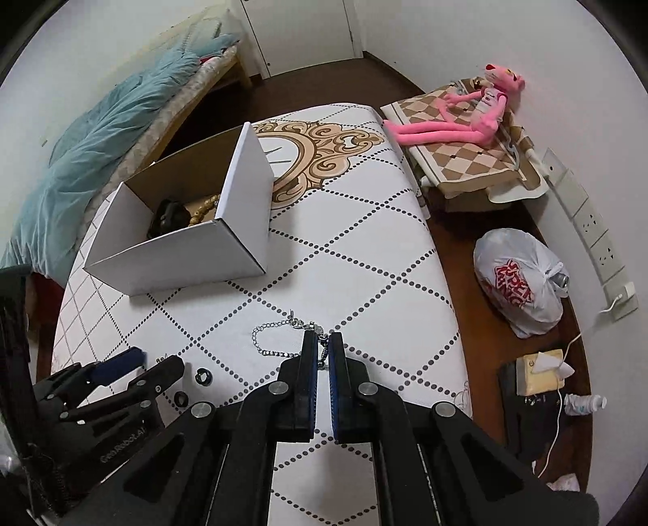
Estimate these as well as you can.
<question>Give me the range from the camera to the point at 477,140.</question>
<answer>About 51.2 cm</answer>
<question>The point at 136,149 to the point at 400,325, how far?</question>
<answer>About 78.6 cm</answer>
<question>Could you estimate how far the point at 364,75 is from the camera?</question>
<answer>About 133.0 cm</answer>
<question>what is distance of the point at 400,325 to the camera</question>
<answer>About 15.3 cm</answer>
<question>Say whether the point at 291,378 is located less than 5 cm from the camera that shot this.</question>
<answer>Nope</answer>
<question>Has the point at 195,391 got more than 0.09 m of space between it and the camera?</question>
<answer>Yep</answer>
